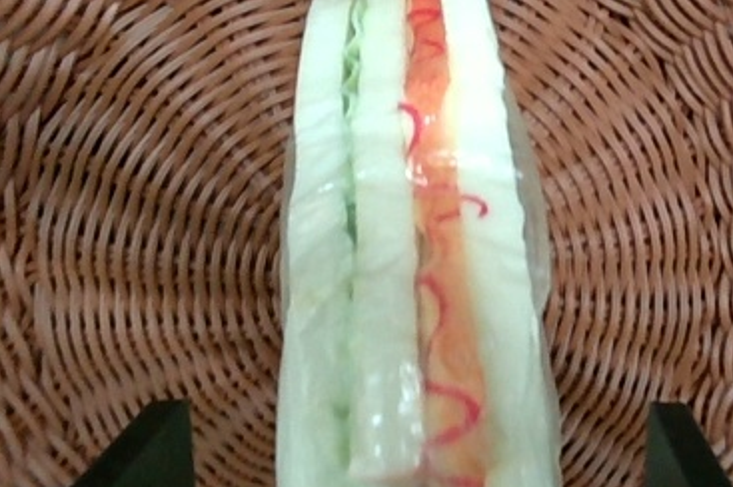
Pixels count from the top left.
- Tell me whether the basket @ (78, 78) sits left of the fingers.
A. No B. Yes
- B
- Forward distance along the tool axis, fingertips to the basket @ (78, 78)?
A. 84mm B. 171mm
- A
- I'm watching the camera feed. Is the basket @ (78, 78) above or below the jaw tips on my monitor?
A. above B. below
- A
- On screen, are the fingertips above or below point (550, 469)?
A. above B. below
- A
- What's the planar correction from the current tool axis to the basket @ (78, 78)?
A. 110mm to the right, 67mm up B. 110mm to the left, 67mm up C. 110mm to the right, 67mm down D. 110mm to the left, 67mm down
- B
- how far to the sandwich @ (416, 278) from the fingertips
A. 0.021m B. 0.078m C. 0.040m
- C
